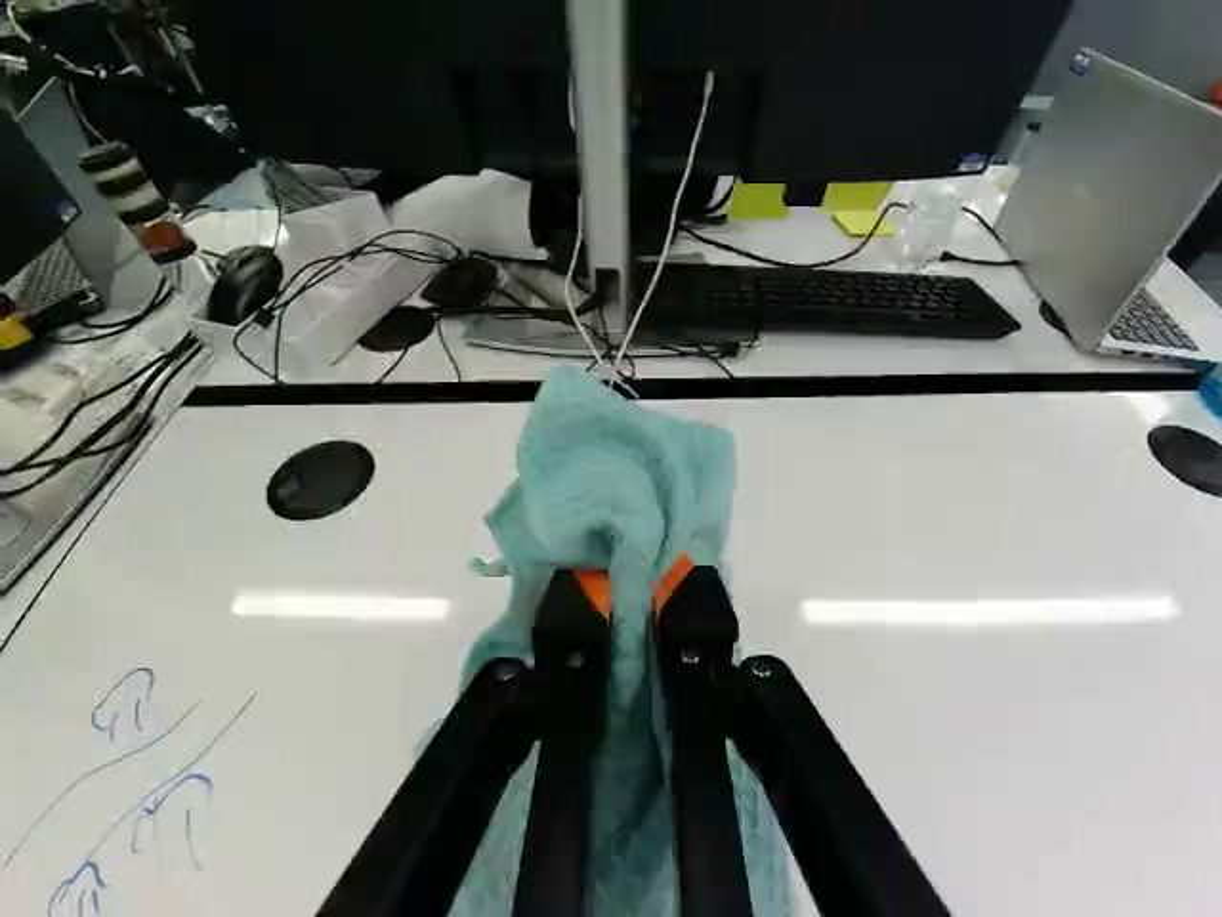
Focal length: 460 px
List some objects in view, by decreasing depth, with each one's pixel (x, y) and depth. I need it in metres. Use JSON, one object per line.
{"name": "yellow sticky note", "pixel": [854, 222], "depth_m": 0.694}
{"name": "clear plastic bottle", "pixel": [927, 228], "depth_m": 0.572}
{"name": "yellow sticky note", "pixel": [749, 201], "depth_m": 0.528}
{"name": "yellow sticky note", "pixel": [865, 195], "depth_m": 0.527}
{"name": "black keyboard", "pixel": [686, 295], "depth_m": 0.526}
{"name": "black computer mouse", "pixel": [249, 277], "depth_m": 0.498}
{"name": "black monitor", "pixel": [808, 90], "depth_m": 0.405}

